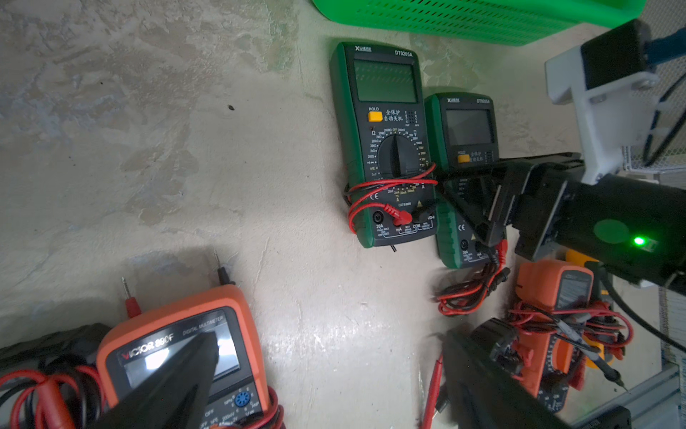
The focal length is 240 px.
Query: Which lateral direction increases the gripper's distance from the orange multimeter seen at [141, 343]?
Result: Right
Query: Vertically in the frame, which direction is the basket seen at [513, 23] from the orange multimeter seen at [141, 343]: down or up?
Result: Up
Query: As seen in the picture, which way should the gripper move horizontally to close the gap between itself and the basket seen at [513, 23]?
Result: Right
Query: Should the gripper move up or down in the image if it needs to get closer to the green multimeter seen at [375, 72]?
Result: Up
